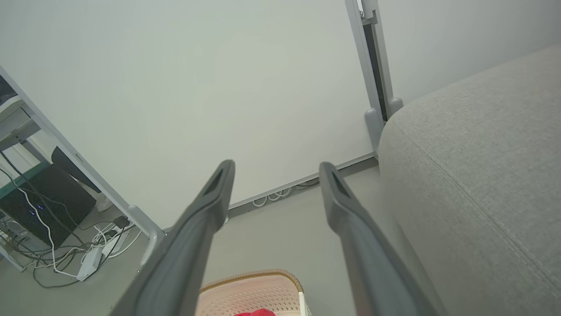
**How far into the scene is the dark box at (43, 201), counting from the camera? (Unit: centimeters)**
134.0 cm

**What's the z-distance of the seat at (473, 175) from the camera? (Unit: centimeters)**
23.3 cm

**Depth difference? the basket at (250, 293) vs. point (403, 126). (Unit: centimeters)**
11.6 cm

